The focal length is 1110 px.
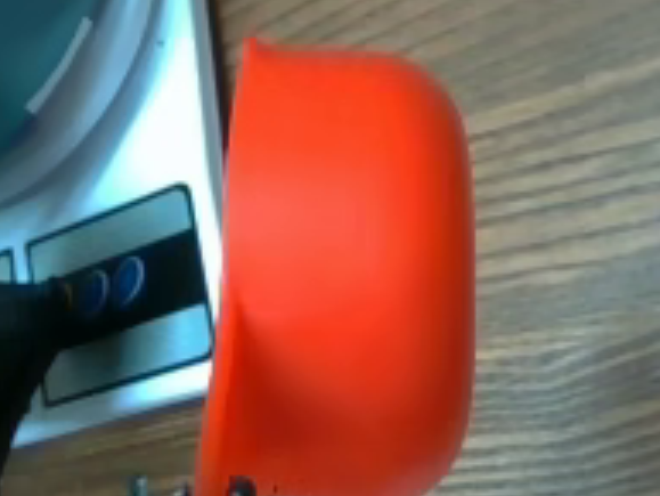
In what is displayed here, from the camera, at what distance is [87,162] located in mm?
365

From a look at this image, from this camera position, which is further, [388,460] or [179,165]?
[179,165]

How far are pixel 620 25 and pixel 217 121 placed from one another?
0.126 metres

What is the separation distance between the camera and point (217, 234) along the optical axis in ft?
1.103

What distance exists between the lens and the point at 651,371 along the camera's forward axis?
285 mm

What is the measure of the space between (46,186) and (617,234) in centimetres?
18.7

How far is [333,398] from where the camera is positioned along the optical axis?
0.125 m

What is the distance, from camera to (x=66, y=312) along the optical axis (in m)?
0.354

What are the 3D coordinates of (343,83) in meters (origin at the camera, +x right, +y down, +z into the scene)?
(0.002, -0.020, 0.134)

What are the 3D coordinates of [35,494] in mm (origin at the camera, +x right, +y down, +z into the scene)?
(-98, 81, 369)

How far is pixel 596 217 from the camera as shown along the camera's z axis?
30.1cm

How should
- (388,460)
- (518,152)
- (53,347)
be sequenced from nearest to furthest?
(388,460)
(518,152)
(53,347)

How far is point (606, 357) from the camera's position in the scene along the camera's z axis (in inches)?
11.45

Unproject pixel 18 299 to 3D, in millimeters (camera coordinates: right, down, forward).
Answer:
(-92, 15, 323)

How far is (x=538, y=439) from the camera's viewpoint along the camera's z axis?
0.963 feet

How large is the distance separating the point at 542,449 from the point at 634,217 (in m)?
0.065

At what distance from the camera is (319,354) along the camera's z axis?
0.404 feet

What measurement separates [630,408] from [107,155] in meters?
0.180

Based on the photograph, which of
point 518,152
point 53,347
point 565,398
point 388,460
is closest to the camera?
point 388,460

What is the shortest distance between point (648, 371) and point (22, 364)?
17.6cm

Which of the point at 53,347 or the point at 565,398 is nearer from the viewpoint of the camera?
the point at 565,398
